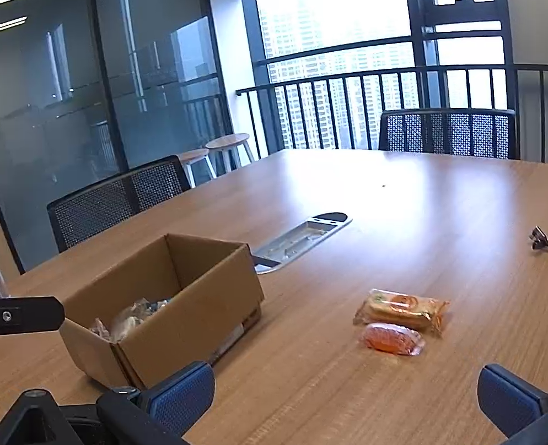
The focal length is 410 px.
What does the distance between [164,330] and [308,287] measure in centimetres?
23.9

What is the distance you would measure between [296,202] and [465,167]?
41.9cm

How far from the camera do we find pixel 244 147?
2.557 metres

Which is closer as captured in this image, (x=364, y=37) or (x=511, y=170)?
(x=511, y=170)

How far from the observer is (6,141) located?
1864mm

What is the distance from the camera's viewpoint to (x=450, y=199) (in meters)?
0.746

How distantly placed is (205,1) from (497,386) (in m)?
2.953

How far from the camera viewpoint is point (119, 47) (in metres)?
2.232

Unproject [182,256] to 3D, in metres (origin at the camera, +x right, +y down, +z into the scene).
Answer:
(-0.127, 0.044, 0.556)

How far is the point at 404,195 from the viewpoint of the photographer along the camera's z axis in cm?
81.4

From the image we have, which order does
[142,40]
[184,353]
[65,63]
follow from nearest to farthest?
[184,353] < [65,63] < [142,40]

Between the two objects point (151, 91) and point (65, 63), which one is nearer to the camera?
point (65, 63)

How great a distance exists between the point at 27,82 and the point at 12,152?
15.34 inches

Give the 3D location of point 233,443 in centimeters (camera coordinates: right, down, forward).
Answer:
(-4.2, 19.3, 32.7)

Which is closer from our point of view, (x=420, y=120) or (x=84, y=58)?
(x=420, y=120)

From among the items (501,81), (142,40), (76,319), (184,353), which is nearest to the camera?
(184,353)

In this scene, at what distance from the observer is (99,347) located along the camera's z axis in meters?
0.355

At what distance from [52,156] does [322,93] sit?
62.38 inches

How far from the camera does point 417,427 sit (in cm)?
29.7

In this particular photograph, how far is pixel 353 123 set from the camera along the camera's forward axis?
223.7cm

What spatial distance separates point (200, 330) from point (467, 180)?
2.233 feet

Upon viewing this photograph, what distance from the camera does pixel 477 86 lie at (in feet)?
5.430

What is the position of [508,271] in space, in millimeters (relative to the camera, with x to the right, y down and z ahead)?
(308, 61, 479)
